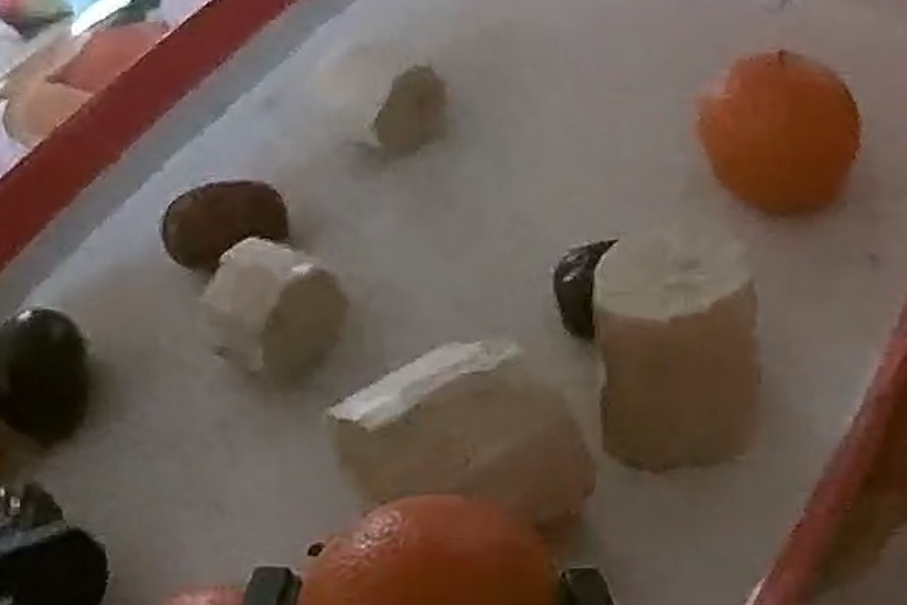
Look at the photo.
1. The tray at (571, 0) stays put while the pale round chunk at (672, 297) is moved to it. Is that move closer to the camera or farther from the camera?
farther
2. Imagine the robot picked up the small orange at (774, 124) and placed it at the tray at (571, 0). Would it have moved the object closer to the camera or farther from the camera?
farther
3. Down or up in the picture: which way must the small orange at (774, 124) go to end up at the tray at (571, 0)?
up
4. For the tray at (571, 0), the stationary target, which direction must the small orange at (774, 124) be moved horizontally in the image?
left
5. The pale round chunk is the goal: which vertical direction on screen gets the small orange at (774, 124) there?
down
